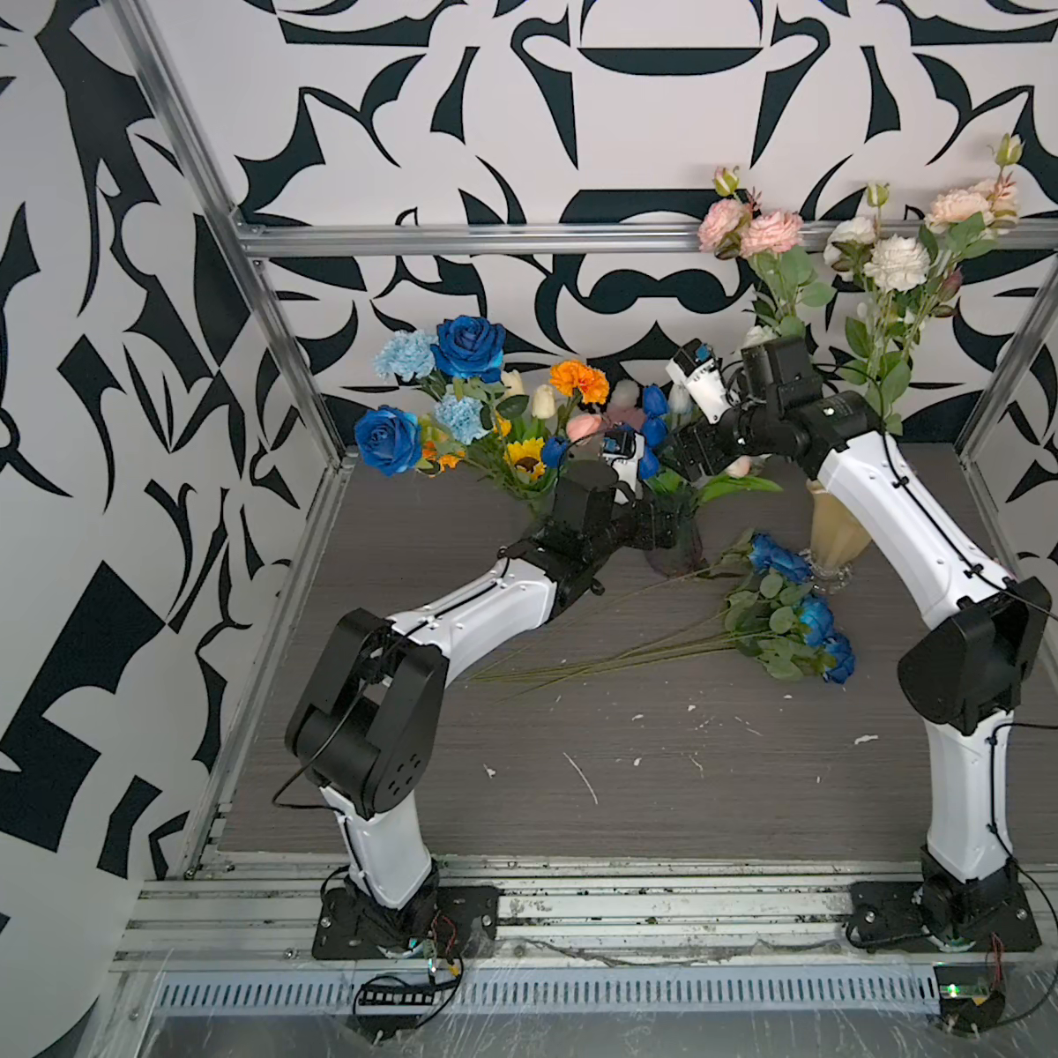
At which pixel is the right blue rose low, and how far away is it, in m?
(815, 657), 0.932 m
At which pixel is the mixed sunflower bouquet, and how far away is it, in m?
(449, 394), 0.668 m
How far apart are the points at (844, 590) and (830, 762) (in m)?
0.27
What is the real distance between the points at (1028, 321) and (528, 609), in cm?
93.8
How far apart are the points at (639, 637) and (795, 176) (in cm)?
67.7
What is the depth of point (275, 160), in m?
0.88
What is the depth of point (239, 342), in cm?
97.8
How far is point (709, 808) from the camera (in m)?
0.84
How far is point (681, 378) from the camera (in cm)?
77.4
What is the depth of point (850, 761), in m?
0.89
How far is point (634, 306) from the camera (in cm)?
106.4
